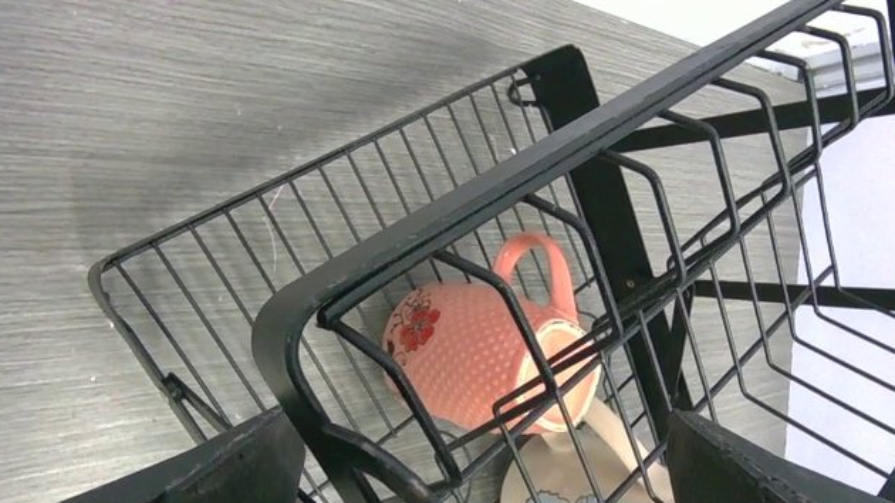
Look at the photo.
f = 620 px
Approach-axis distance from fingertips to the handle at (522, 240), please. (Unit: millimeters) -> Around 180 mm to go.
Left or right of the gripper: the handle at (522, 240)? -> Right!
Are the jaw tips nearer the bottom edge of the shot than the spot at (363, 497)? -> No.
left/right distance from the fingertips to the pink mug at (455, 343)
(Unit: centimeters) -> About 1.8 cm to the left, I think.
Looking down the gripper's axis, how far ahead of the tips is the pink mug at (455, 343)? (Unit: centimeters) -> Around 12.4 cm to go.
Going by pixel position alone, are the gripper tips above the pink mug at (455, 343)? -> No.
